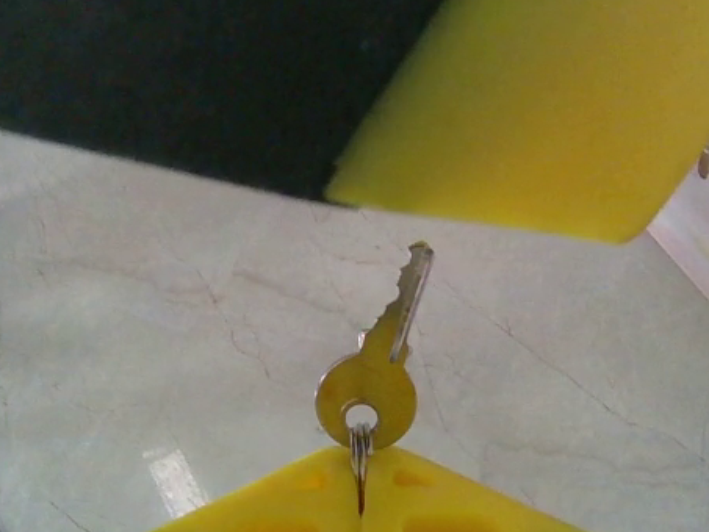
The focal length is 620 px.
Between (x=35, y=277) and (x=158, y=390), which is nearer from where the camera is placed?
(x=158, y=390)

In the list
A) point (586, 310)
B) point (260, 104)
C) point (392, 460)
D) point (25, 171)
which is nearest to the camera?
point (260, 104)

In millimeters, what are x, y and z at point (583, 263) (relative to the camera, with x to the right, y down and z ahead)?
(103, -1, 276)

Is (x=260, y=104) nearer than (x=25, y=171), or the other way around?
(x=260, y=104)

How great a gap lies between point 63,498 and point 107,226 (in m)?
0.148

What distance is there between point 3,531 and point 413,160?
1.145 ft

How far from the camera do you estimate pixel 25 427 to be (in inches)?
12.65

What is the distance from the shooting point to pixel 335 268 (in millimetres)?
308

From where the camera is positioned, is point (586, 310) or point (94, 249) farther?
point (94, 249)

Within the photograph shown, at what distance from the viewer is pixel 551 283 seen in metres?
0.276

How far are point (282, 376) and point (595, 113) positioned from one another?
0.883 ft

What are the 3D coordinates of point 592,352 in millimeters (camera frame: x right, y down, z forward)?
(101, 37, 261)

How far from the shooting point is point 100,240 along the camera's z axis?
0.354 m

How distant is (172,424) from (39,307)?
4.56 inches

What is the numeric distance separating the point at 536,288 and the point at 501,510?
0.710ft

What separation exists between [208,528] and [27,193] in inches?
14.82

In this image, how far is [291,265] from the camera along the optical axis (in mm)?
315

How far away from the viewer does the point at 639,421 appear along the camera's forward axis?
0.247 metres

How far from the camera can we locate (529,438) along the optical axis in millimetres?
255

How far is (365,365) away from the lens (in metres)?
0.096

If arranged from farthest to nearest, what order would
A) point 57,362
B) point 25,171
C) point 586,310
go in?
point 25,171
point 57,362
point 586,310

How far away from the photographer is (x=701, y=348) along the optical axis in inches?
9.86

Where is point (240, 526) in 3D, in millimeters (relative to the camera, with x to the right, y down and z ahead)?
(-13, 30, 70)
